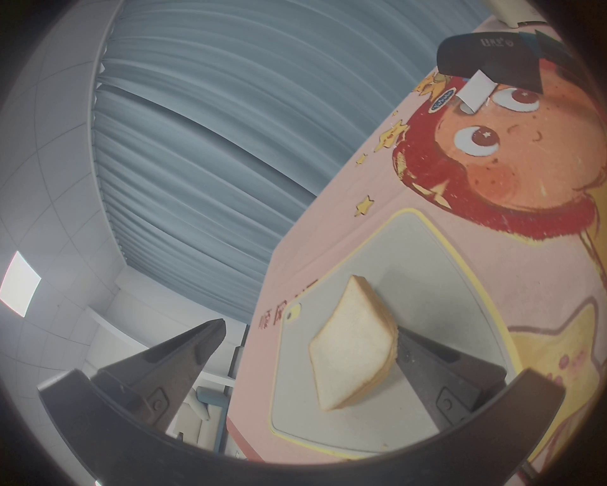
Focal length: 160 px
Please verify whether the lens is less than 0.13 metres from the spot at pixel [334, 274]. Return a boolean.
false
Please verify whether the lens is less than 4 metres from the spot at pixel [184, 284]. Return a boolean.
true
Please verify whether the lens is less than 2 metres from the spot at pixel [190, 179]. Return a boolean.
true
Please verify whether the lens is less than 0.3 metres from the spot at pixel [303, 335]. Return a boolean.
true
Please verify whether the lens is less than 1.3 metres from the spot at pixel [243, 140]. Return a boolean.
true
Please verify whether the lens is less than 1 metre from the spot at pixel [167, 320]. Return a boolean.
false
